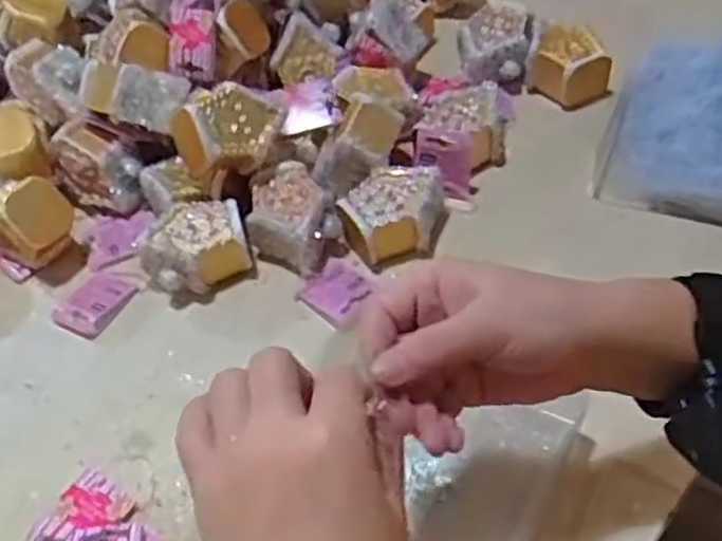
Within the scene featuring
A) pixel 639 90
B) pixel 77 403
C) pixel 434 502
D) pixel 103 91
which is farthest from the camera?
pixel 639 90

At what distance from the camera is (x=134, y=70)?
0.619 metres

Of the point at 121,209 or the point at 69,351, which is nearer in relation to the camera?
the point at 69,351

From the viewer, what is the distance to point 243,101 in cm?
60.4

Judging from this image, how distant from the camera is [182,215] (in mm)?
612

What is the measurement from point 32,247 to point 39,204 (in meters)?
0.035

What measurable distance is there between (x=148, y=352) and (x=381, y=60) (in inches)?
13.36

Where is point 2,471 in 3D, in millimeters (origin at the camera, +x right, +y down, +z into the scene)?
(-248, 139, 536)

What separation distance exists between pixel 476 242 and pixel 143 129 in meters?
0.296

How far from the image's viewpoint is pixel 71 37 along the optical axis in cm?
73.1

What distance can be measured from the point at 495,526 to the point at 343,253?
249mm

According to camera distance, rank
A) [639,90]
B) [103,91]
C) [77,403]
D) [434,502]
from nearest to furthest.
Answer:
[434,502] → [77,403] → [103,91] → [639,90]

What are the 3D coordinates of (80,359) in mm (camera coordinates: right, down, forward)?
(-212, 68, 586)

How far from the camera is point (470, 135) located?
63.2 cm

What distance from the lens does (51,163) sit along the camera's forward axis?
661 millimetres

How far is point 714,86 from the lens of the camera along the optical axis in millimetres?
679

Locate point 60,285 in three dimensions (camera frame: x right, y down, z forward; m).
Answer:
(-0.252, 0.013, 0.649)

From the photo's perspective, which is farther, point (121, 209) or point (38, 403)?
point (121, 209)

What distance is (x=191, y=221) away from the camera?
607 mm

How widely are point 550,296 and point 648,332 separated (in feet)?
0.161

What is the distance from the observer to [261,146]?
0.609 m

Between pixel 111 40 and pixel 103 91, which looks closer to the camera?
pixel 103 91

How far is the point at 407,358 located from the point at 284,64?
437 millimetres
